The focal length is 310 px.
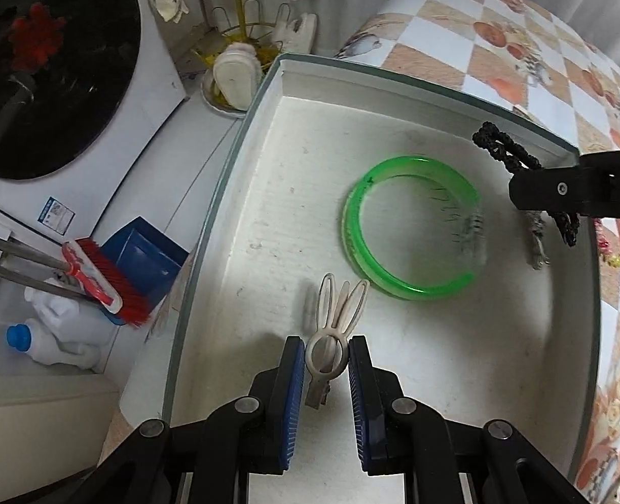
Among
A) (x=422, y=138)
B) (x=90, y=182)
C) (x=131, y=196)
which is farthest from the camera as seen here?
(x=131, y=196)

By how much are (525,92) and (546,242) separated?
6.02 inches

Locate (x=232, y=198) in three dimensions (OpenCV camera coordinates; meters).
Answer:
(-0.037, -0.025, 0.144)

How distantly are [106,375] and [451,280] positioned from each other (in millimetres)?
846

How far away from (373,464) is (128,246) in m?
0.85

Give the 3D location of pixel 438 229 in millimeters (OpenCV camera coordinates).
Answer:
(68, -12, 157)

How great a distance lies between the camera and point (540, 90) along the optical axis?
211 mm

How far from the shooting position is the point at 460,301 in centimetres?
14.7

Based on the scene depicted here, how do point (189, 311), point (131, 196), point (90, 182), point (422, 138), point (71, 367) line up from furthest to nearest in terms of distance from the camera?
point (131, 196), point (90, 182), point (71, 367), point (422, 138), point (189, 311)

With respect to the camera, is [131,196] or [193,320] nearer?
[193,320]

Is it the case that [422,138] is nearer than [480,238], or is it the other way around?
[480,238]

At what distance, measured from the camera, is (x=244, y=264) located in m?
0.15

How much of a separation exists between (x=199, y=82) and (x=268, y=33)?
0.28 metres

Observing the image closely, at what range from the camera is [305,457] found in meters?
0.12

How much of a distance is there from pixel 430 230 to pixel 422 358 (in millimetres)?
66

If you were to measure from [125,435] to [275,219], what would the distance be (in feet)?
0.50

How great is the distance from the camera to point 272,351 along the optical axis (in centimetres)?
14.1

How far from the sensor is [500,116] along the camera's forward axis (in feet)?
0.51

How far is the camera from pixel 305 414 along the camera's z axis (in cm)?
13.1

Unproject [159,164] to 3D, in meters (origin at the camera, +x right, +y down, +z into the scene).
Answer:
(-0.438, -0.257, 0.814)

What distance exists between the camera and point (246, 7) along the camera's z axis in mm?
767

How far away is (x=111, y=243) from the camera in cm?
71.7

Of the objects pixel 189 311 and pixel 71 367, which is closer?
pixel 189 311
